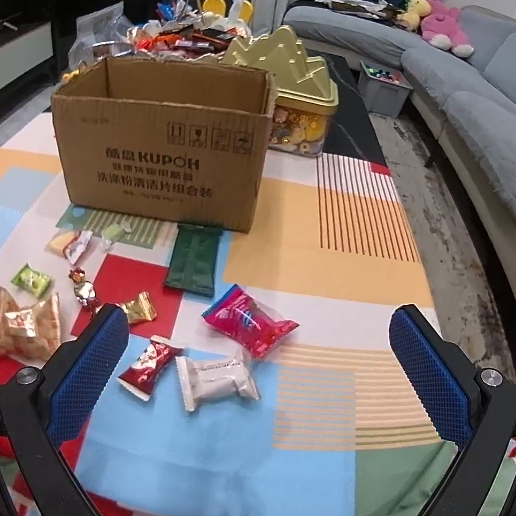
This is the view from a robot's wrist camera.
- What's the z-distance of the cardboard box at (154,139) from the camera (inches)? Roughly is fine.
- ~12 in
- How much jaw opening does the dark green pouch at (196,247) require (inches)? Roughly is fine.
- ~2 in
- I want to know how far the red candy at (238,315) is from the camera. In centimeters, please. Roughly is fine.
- ~28 cm
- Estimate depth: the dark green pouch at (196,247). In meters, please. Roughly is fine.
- ~0.35 m
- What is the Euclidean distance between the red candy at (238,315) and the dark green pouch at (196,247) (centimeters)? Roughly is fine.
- ~10 cm
